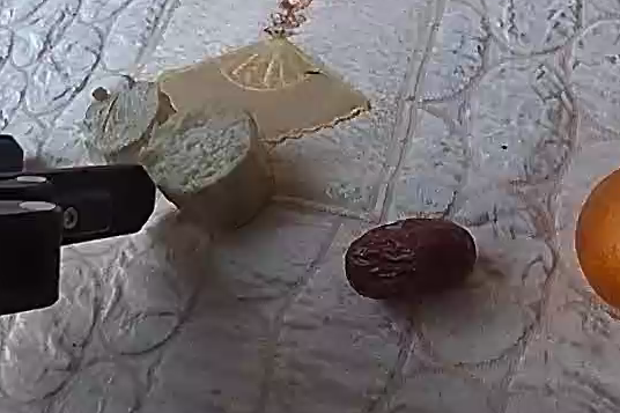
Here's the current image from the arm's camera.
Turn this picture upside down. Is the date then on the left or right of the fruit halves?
left

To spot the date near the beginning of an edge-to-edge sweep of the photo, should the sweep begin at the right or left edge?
right

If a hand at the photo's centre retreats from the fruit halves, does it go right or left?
right

